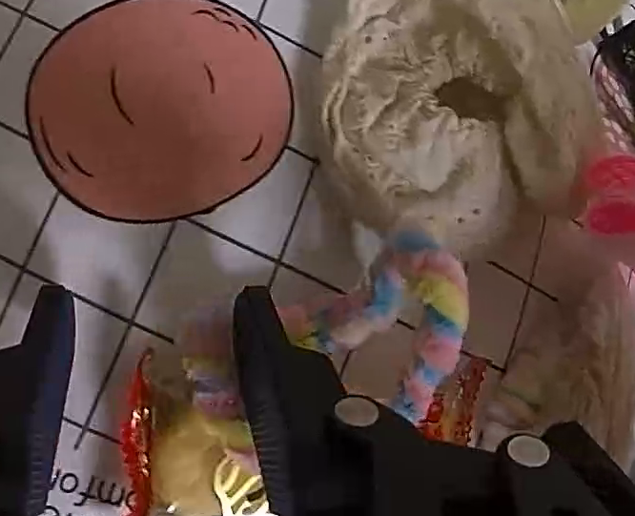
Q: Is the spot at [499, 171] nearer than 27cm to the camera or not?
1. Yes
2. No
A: 1.
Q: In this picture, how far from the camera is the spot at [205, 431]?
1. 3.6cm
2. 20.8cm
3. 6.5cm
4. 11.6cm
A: 4.
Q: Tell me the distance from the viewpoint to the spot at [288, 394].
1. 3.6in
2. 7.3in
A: 1.
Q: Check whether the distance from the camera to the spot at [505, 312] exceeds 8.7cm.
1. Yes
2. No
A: 1.
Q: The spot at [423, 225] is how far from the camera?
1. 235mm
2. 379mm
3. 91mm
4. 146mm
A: 4.
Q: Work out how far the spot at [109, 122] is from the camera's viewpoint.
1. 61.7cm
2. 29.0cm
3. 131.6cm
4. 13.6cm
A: 4.
